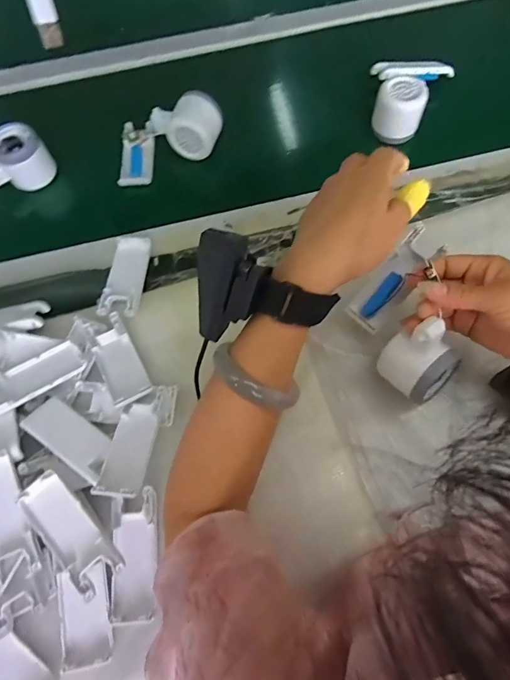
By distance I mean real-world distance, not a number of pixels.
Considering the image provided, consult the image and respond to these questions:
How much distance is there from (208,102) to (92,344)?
0.327 meters

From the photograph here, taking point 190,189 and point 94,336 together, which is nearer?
point 94,336

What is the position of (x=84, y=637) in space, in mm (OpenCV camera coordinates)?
(-139, 243, 302)

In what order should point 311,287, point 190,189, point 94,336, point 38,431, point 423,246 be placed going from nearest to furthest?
1. point 311,287
2. point 38,431
3. point 94,336
4. point 423,246
5. point 190,189

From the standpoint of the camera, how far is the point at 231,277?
24.5cm

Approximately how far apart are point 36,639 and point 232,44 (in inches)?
30.70

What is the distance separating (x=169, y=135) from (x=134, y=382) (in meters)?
0.319

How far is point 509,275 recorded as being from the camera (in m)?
0.295

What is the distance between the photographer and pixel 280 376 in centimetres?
29.3

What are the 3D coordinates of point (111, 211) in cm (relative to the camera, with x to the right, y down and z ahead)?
(-20.8, -18.5, 57.2)

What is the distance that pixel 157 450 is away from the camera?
35.1cm

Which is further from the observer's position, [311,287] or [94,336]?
[94,336]

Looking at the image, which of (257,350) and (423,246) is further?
(423,246)

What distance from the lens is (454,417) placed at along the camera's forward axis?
365 mm

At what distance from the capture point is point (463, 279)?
1.092 ft

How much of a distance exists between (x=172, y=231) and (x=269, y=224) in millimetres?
118

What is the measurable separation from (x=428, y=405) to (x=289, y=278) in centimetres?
21.3

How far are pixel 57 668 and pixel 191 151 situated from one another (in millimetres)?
543

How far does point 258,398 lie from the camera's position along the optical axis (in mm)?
267

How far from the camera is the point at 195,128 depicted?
1.543ft

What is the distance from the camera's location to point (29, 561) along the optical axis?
12.26 inches

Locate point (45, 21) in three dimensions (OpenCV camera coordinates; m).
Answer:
(-0.134, -0.204, 0.261)

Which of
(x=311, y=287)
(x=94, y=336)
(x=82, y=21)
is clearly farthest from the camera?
(x=82, y=21)
